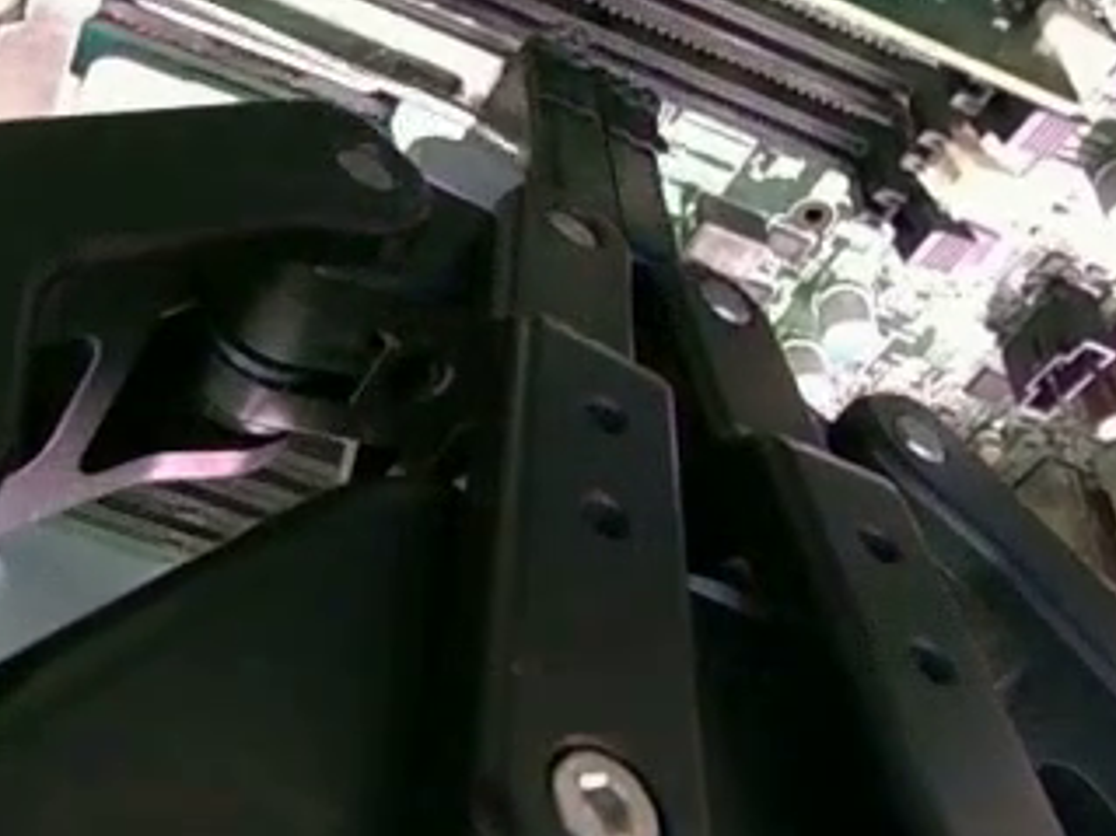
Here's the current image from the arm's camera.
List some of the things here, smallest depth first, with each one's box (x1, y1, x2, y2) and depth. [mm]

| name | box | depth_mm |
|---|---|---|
| cylindrical capacitor | [812, 283, 885, 371] | 195 |
| cylindrical capacitor | [784, 339, 836, 420] | 208 |

